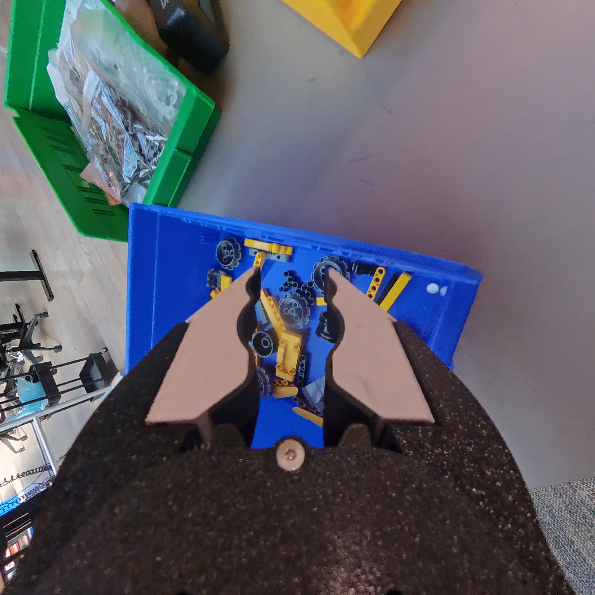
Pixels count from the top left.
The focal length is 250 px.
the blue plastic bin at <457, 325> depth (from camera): 16.1 cm
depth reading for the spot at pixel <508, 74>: 17.2 cm
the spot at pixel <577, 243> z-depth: 16.5 cm
